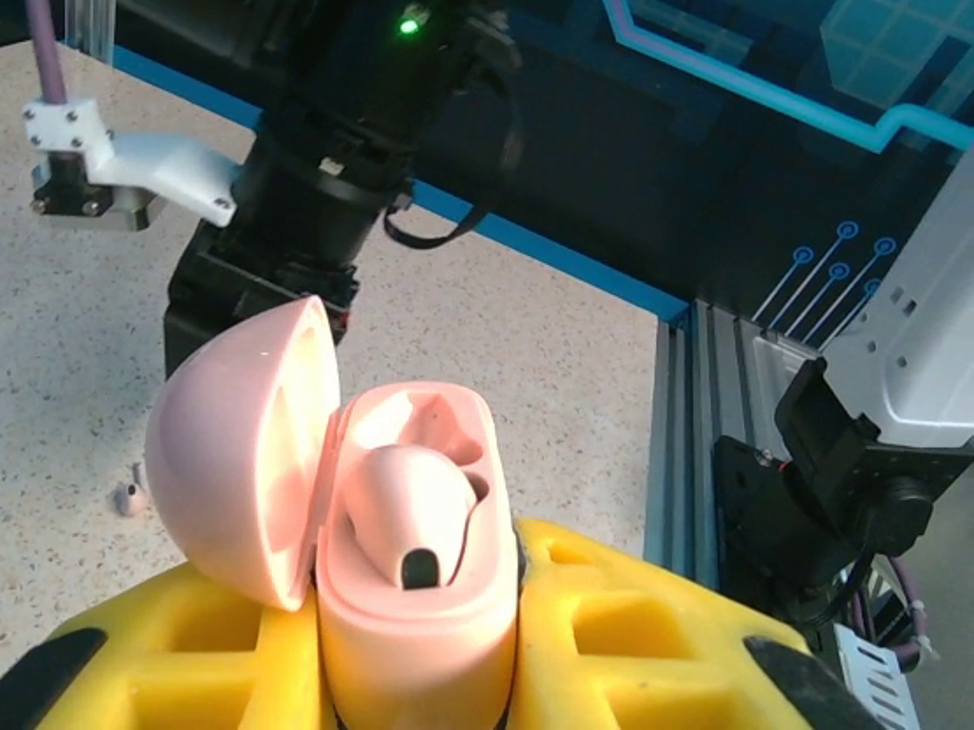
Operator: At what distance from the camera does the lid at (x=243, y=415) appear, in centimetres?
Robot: ~6.4 centimetres
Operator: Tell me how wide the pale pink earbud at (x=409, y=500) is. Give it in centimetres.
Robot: ~1.3 centimetres
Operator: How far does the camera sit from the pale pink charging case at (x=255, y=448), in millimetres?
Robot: ~61 millimetres
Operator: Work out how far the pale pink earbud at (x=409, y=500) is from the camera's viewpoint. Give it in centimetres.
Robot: ~6.5 centimetres
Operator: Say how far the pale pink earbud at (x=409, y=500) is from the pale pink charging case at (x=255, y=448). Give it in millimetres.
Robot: ~16 millimetres
